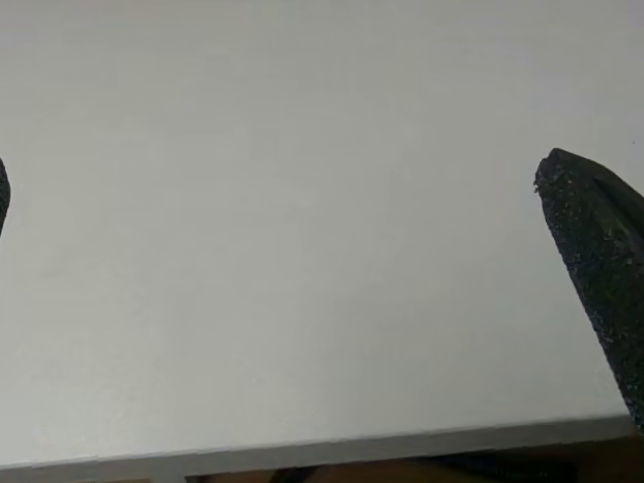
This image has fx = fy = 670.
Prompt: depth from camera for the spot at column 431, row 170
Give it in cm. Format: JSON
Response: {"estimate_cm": 31.6}

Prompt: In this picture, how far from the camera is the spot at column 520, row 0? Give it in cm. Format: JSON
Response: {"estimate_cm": 41.0}

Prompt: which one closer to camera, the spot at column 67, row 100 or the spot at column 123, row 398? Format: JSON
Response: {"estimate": "spot at column 123, row 398"}

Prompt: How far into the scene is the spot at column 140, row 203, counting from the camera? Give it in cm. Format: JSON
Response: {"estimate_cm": 30.4}

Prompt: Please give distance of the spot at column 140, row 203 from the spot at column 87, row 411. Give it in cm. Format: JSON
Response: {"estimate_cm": 10.5}

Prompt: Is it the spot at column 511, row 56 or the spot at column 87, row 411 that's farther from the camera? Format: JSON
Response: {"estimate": "spot at column 511, row 56"}

